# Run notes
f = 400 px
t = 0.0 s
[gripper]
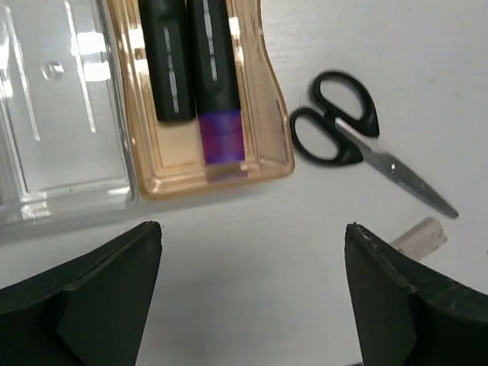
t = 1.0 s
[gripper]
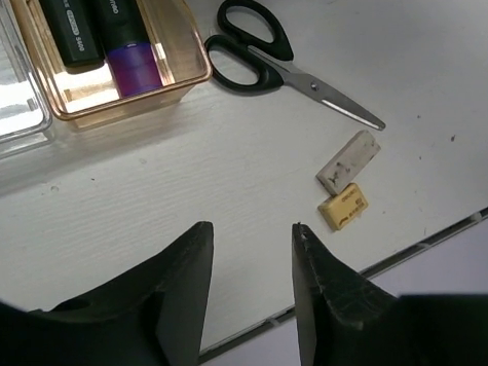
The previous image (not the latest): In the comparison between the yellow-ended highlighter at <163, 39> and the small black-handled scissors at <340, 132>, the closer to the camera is the yellow-ended highlighter.
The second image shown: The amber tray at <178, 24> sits 0.233 meters from the camera.
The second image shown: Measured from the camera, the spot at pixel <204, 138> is 0.277 meters away.
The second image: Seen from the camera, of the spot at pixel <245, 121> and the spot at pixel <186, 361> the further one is the spot at pixel <245, 121>.
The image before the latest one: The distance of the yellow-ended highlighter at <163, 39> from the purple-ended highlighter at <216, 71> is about 0.035 meters.
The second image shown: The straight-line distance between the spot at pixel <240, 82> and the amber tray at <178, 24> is 0.065 meters.
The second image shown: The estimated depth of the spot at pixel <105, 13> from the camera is 0.240 meters.
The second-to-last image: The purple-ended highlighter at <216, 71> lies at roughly 0.244 meters from the camera.
